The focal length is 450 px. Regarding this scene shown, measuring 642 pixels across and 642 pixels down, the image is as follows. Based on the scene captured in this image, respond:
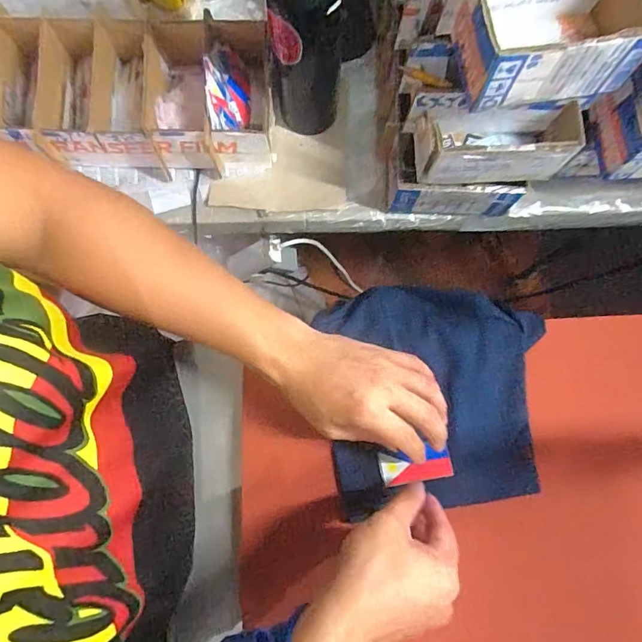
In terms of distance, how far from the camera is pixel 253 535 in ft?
1.327

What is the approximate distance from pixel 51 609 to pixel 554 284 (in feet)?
2.871

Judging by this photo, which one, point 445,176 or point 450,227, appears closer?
point 445,176

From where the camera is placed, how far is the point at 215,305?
1.105 feet

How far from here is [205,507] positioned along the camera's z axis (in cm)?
42.0

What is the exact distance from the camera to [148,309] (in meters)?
0.339

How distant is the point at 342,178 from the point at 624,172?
0.327 meters

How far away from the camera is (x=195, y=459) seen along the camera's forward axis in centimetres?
43.1

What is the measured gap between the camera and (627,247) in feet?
2.502

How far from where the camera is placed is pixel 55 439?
0.732 ft

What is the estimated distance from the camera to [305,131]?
0.625 metres

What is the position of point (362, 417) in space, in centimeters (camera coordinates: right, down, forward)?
(3.2, 7.3, 34.2)

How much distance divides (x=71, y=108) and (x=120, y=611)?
0.601 metres

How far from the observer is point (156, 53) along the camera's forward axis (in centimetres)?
56.6

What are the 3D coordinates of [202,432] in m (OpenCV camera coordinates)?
(-0.115, 0.108, 0.433)

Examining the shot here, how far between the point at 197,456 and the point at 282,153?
40.9cm

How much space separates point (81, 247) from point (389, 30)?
0.497 meters

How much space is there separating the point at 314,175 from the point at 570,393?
0.406 m

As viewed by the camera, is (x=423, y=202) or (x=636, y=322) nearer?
(x=636, y=322)

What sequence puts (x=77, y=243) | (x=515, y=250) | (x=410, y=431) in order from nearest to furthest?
1. (x=77, y=243)
2. (x=410, y=431)
3. (x=515, y=250)

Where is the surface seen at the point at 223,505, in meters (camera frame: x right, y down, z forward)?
(-0.092, 0.174, 0.423)

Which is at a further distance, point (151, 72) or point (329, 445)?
point (151, 72)

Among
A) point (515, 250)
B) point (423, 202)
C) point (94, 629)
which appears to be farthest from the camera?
point (515, 250)
